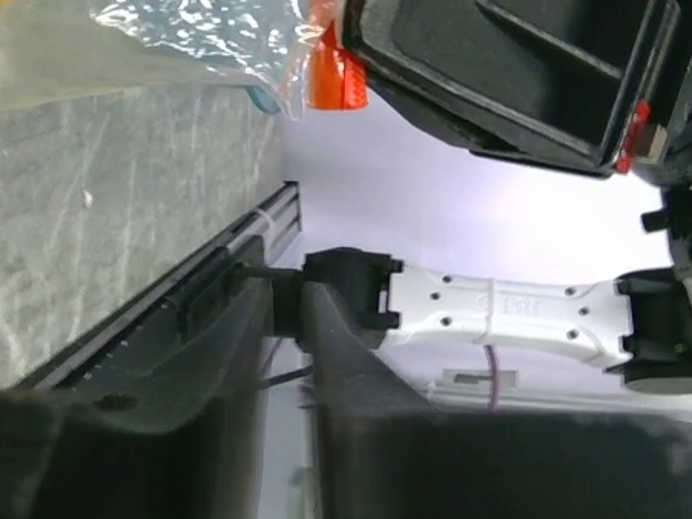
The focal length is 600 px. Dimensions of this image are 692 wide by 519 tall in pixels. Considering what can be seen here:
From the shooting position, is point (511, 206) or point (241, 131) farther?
point (511, 206)

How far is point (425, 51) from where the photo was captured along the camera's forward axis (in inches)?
5.15

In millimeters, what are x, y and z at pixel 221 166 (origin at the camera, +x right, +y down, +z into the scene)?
(-113, -84, 536)

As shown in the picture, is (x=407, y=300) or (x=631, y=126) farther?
(x=407, y=300)

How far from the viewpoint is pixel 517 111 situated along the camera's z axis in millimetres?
149

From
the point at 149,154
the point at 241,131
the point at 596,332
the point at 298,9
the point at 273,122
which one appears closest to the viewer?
the point at 298,9

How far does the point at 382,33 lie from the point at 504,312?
398mm

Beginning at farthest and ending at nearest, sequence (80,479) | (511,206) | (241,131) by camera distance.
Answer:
(511,206) > (241,131) > (80,479)

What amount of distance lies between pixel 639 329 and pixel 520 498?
505mm

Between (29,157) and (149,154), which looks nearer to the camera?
(29,157)

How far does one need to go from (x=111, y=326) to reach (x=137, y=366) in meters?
0.042

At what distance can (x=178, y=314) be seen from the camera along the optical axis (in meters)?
0.445

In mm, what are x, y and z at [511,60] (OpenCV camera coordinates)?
(41, -49, 147)

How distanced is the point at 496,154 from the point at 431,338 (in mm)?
321

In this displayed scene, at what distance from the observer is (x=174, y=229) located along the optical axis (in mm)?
443

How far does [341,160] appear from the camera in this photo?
78.9 centimetres

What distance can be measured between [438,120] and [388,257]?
345mm

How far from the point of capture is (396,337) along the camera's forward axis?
0.484 metres

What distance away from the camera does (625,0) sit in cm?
15.5

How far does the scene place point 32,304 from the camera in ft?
0.944

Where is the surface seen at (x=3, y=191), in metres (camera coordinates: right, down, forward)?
(-0.156, -0.031, 0.262)

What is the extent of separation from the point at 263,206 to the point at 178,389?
1.962 ft

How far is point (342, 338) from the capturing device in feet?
0.343
